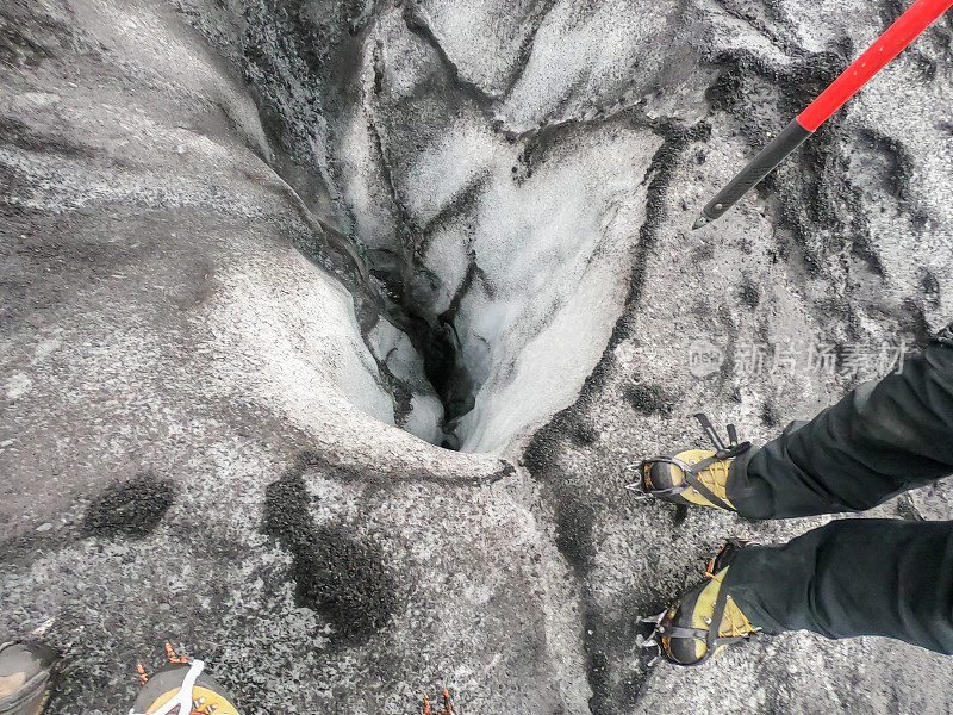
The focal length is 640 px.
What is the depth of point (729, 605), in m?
1.091
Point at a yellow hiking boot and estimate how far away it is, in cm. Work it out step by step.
Location: (692, 472)
Edge pixels: (636, 492), (749, 448)
Apparent size = √((749 - 636)² + (492 - 448)²) = 121 px
Physical size ≈ 22.0 cm
Depth = focal length · physical size / apparent size = 640 · 22.0 / 121 = 116.4 cm
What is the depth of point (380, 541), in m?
1.113
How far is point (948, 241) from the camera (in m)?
1.469
